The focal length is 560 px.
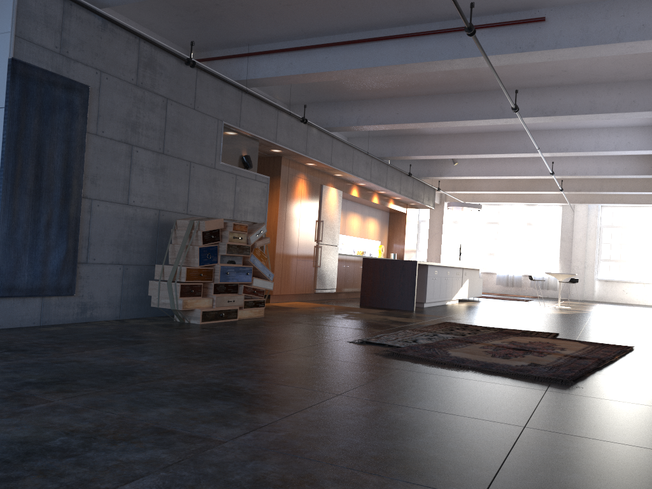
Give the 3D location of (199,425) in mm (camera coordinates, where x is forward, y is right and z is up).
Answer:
(2661, -709, -797)

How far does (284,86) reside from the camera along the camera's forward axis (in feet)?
33.7

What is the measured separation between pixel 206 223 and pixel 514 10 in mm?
4476

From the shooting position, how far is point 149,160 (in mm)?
6800

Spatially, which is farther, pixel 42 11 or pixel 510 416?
pixel 42 11

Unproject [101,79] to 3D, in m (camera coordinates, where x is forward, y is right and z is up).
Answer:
(6.12, -2.70, 1.92)

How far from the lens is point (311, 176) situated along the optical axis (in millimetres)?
11405

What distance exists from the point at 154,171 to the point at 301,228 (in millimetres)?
4536

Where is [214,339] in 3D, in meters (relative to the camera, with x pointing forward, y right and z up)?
(5.43, -1.30, -0.80)

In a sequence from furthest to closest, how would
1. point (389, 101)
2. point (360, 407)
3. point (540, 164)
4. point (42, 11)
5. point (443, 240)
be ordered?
point (443, 240) → point (540, 164) → point (389, 101) → point (42, 11) → point (360, 407)

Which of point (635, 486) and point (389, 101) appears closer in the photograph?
point (635, 486)

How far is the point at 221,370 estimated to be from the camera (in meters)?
3.97

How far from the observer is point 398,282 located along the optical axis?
1093cm

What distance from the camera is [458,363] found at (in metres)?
4.86

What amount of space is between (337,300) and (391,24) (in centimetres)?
657

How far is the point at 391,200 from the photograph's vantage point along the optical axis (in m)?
15.6

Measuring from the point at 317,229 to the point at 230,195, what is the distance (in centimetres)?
367

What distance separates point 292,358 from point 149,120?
3.79m

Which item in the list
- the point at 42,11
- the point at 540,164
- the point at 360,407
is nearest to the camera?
the point at 360,407

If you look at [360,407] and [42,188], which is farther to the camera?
[42,188]

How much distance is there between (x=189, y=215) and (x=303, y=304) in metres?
3.63

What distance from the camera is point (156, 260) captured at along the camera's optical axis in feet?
23.0

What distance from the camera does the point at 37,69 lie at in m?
5.41
